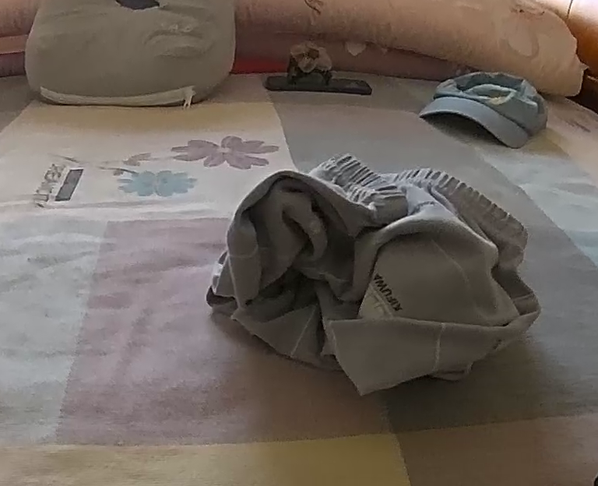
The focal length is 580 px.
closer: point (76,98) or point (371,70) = point (76,98)
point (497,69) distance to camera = 1072 millimetres
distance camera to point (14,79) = 924 millimetres
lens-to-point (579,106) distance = 1156 millimetres
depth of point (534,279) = 440 millimetres
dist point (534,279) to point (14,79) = 901 millimetres
